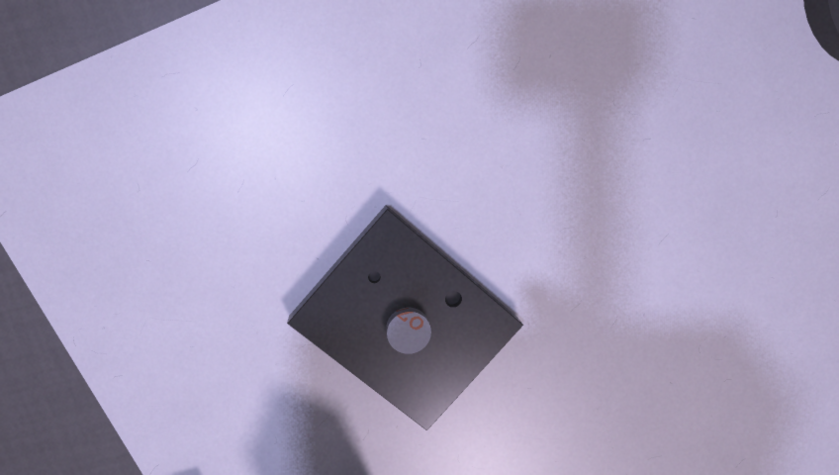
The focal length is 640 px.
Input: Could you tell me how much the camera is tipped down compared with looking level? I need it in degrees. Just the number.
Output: 77
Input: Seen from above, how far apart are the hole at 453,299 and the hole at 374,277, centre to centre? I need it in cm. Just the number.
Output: 4.2
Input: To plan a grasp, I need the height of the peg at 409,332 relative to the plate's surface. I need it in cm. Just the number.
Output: 0.7
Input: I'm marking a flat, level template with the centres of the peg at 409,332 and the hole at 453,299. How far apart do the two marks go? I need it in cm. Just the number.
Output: 2.8
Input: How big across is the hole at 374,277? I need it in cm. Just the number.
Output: 0.6
